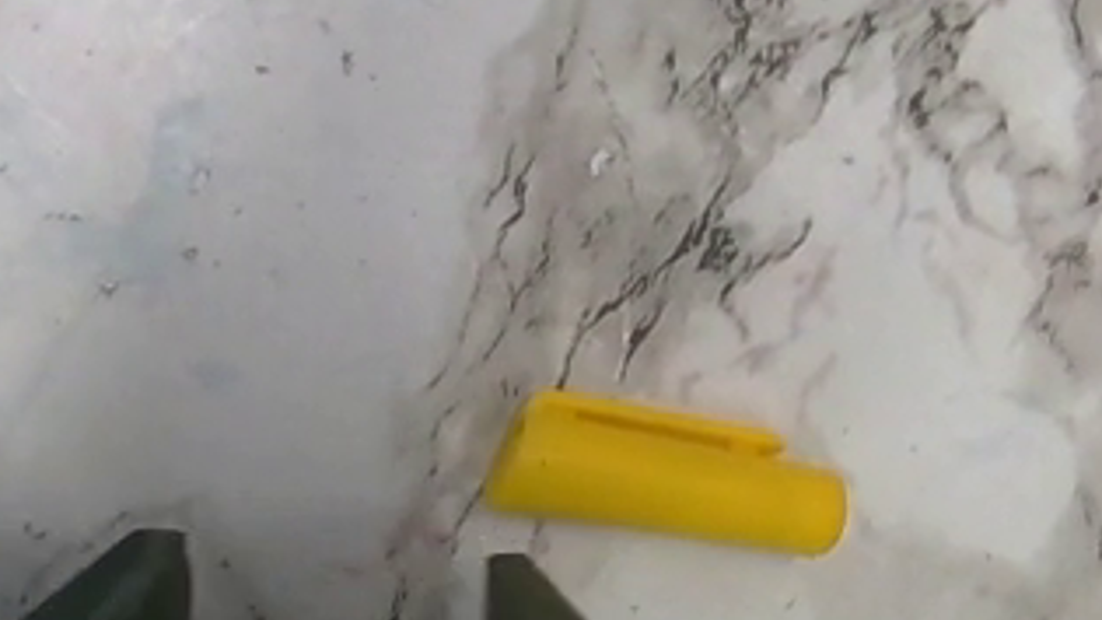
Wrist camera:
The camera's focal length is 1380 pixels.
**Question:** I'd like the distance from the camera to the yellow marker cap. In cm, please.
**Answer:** around 15.8 cm

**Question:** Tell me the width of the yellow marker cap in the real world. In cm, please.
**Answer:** around 1.5 cm

